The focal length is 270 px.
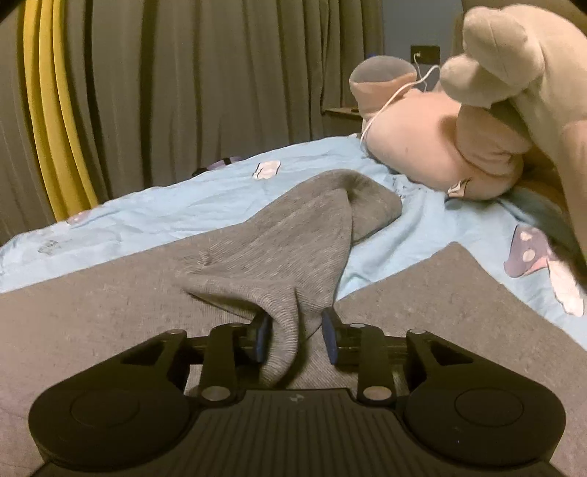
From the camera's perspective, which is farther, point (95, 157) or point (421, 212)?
point (95, 157)

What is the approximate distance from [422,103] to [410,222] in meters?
0.19

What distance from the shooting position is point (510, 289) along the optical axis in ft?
0.54

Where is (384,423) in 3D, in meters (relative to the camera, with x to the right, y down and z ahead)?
(0.018, 0.035, 0.047)

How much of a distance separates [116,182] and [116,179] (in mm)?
10

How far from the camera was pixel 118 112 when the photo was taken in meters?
0.76

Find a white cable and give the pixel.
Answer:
(397, 92)

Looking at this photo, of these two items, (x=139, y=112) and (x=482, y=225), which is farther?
(x=139, y=112)

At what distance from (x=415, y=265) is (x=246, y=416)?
16.7 cm

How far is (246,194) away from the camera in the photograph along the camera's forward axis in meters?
0.32

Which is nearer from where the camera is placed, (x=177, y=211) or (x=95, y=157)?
(x=177, y=211)

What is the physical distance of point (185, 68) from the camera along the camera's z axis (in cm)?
79.0

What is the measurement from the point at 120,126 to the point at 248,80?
0.52 meters

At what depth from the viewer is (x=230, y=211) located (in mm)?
292

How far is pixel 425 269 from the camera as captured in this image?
0.590 feet

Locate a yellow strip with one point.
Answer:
(54,110)

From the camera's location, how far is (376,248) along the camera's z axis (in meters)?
0.20

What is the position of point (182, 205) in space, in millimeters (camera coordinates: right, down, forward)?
(-148, -61, 332)

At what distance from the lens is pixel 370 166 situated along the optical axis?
338 mm

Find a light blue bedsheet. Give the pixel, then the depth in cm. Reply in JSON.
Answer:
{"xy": [183, 205], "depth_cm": 33.1}

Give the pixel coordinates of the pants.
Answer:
(282, 293)
